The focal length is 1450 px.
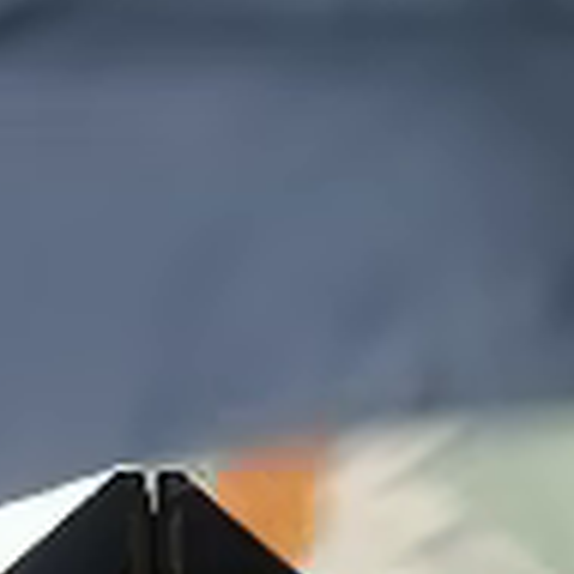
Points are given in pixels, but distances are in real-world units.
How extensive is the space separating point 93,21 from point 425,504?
0.466 ft

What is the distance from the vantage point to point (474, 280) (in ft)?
1.080

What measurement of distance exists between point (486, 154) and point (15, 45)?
0.406ft

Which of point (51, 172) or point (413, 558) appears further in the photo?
point (413, 558)

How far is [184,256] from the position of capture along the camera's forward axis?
271 mm

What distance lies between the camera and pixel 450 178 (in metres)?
0.318

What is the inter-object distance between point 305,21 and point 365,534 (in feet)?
0.371

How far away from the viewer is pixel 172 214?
26.7 cm

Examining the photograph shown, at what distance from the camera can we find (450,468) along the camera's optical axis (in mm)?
335

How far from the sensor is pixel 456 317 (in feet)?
1.074

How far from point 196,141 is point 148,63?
0.019 m

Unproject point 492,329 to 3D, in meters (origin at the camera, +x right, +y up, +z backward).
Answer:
(0.047, -0.010, -0.337)

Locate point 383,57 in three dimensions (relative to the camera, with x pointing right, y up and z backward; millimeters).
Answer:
(19, 47, -298)

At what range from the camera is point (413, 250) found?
314 mm

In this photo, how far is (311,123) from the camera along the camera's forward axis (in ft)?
0.942

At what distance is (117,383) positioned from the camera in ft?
0.871

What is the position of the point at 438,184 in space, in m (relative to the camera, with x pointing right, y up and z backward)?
(0.032, 0.022, -0.315)

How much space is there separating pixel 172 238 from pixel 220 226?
1.2cm

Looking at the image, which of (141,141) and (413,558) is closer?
(141,141)

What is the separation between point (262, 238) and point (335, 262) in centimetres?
2.1
